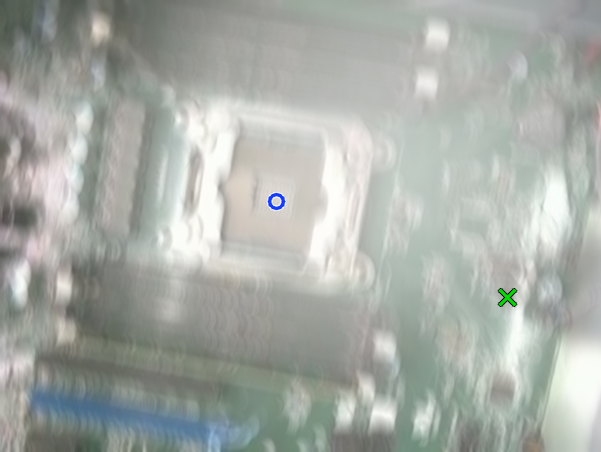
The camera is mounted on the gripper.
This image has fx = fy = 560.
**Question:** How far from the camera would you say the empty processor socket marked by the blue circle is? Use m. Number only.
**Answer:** 0.266

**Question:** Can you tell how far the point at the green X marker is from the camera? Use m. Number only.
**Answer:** 0.252

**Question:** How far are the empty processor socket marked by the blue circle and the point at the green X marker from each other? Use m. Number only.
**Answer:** 0.117

